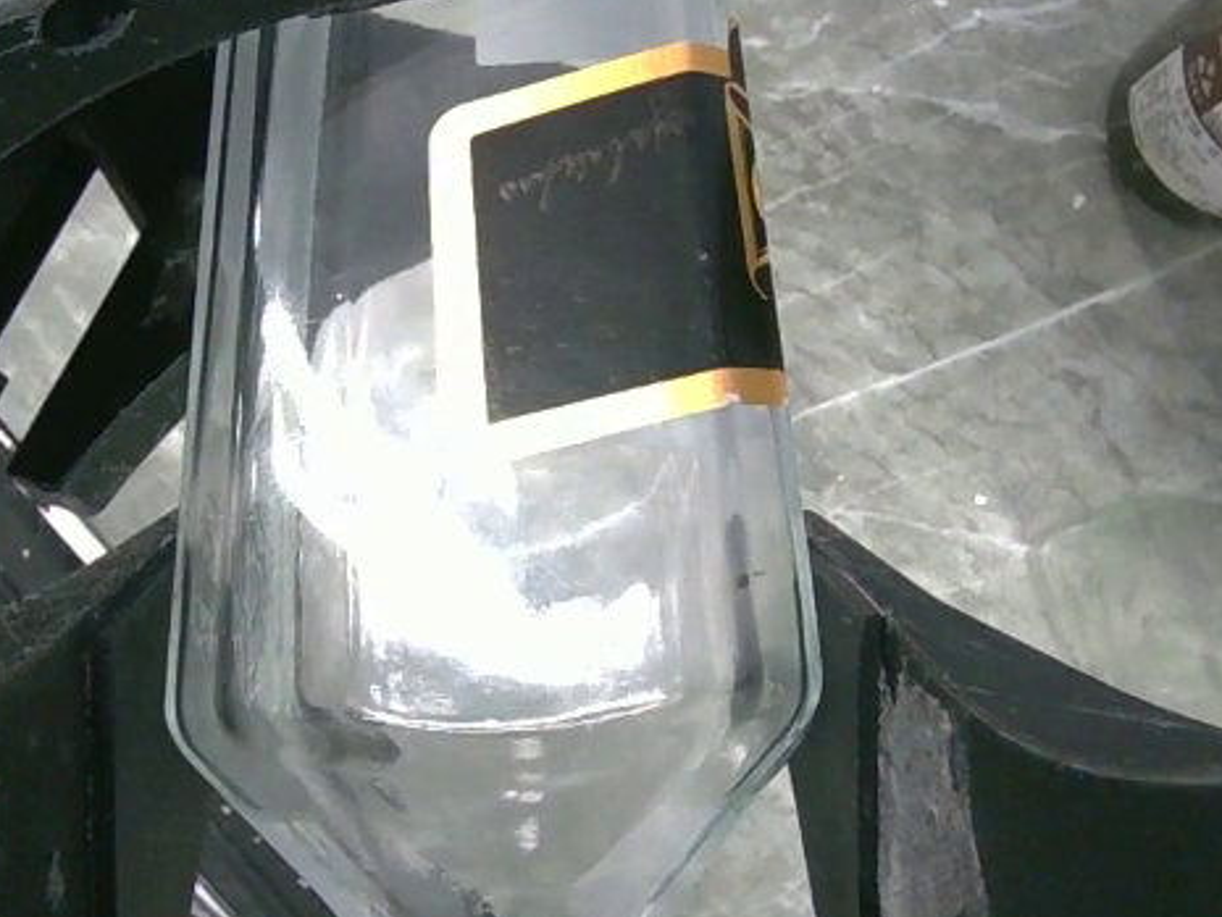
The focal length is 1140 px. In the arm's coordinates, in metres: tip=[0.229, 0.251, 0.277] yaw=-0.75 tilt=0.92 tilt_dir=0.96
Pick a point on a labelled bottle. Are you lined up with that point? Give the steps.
Labelled bottle: at (500, 666)
Where the gripper would land if lowered straight down: (512, 526)
Error right in the picture ≈ 0.007 m
Error up in the picture ≈ -0.009 m
Picture right, in the arm's axes = (cos(yaw), sin(yaw)) = (cos(-0.75), sin(-0.75)) = (0.732, -0.682)
Picture up, in the arm's axes = (-sin(yaw), cos(yaw)) = (0.682, 0.732)
Move = error right · picture right + error up · picture up = 0.007 · (0.732, -0.682) + (-0.009) · (0.682, 0.732) = (-0.001, -0.011) m
Target = tip + move = (0.229, 0.251) + (-0.001, -0.011) = (0.228, 0.240) m
Distance to move = √((-0.001)² + (-0.011)²) = 0.011 m
Lined up (within 0.02 m)? 0.011 < 0.02, so yes
